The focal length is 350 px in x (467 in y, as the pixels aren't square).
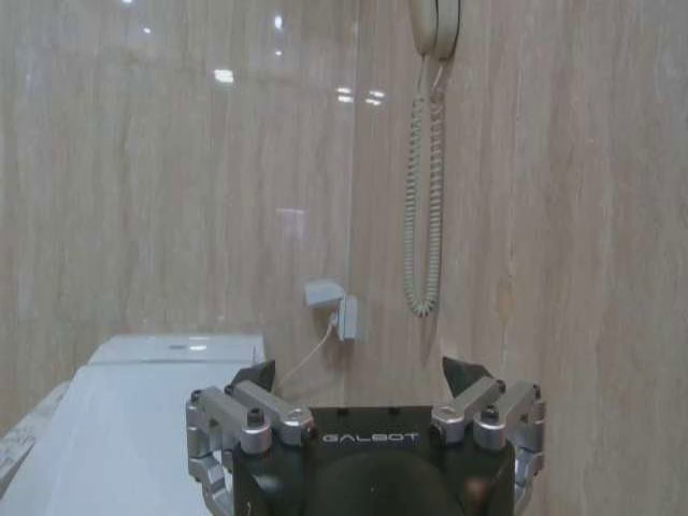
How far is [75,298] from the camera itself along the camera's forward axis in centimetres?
97.2

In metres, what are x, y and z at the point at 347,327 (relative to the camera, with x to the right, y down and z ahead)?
(0.001, 0.134, 1.003)

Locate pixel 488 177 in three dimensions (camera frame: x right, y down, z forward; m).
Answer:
(0.156, -0.072, 0.385)

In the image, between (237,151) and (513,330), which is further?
(237,151)

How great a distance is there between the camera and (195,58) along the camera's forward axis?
1.019m

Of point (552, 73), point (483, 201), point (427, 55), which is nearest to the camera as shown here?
point (552, 73)

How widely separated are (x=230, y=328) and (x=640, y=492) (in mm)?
993

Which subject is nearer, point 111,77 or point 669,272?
point 669,272

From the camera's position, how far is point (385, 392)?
2.277 ft

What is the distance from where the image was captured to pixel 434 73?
0.510 m

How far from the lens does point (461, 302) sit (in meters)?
0.426

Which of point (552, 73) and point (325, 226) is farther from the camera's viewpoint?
point (325, 226)

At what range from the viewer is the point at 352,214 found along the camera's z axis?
110.1 cm

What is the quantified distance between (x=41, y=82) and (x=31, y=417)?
0.692m

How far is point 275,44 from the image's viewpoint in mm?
1061

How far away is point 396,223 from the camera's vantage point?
673 millimetres

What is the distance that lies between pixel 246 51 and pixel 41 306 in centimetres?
79.0

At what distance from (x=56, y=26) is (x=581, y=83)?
1.255 m

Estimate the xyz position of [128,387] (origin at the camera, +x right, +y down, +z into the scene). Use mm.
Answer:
(-443, 186, 702)

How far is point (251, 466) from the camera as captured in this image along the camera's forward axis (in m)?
0.117

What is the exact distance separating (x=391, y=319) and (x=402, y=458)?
1.858 feet

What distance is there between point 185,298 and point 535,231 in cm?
96.8

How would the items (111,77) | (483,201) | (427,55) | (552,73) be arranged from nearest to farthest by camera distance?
(552,73), (483,201), (427,55), (111,77)
